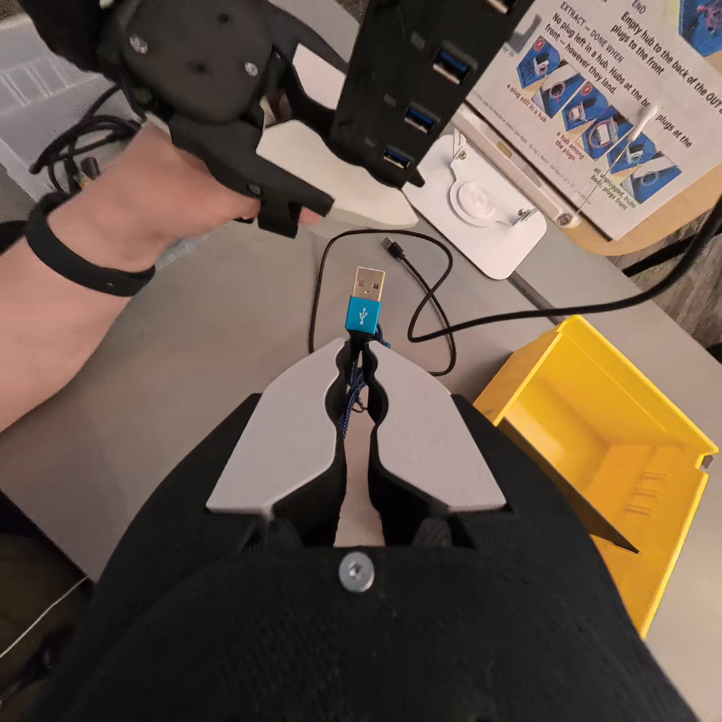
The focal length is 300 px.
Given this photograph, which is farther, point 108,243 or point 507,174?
point 507,174

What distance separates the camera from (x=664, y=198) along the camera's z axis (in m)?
0.271

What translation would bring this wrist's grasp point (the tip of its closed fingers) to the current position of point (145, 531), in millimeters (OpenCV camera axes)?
(-41, 40, -85)

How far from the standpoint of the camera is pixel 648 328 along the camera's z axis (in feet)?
1.595

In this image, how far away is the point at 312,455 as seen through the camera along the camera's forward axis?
0.075 metres

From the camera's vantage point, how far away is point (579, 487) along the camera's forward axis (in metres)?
0.390

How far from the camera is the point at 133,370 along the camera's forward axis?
0.319 m

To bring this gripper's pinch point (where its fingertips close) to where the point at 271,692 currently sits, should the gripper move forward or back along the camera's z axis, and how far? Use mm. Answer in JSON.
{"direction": "back", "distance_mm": 106}

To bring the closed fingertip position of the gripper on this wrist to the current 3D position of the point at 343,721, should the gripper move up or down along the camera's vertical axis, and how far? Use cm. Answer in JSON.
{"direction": "down", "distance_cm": 5.1}

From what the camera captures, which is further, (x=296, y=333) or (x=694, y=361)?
(x=694, y=361)

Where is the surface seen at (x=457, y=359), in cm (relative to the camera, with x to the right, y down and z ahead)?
(12.7, -0.2, 40.2)

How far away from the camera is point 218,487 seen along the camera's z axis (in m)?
0.068

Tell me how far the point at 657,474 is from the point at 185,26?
0.538 meters

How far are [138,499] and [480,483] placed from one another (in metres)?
0.348

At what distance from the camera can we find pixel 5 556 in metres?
0.313

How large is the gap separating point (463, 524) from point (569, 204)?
1.201 ft

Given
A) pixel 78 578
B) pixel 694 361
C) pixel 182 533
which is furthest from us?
pixel 694 361

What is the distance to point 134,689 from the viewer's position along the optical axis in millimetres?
39

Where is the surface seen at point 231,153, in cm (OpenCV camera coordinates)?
(-5.7, -9.1, 13.2)

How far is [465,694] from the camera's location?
3.8cm

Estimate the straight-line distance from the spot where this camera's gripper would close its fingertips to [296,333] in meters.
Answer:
0.234

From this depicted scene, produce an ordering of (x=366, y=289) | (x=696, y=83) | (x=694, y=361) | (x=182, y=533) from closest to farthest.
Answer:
(x=182, y=533) → (x=366, y=289) → (x=696, y=83) → (x=694, y=361)

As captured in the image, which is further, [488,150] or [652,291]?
[488,150]

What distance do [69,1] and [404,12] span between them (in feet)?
0.394

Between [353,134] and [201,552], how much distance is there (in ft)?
0.557

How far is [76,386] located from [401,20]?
388 mm

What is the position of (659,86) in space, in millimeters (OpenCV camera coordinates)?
(238, -219, 241)
